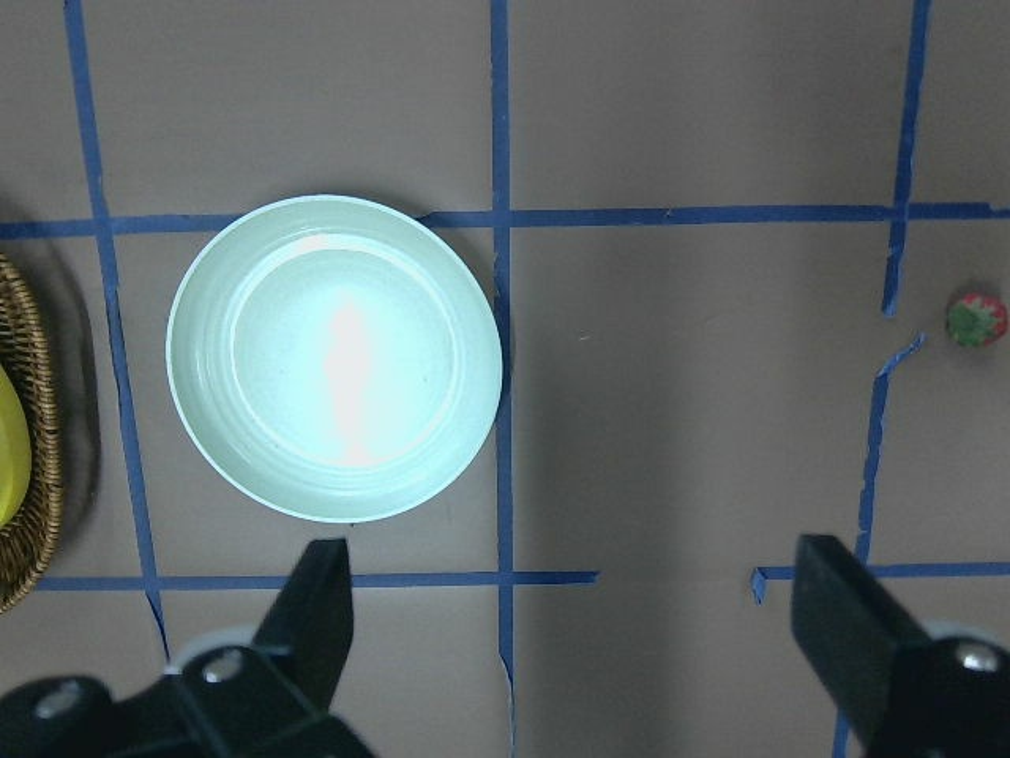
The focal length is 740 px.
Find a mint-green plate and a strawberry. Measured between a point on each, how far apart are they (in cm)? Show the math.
Mint-green plate: pixel (335, 351), depth ≈ 45.3 cm
Strawberry: pixel (976, 316), depth ≈ 43.2 cm
Offset in the image plane ≈ 38.1 cm
Depth offset = 45.3 − 43.2 = 2.1 cm
Distance = √(offset in the image plane² + depth offset²) = √(38.1² + 2.1²) = 38.2 cm
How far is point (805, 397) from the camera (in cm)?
46.9
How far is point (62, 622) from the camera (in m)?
0.501
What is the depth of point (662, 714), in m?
0.524
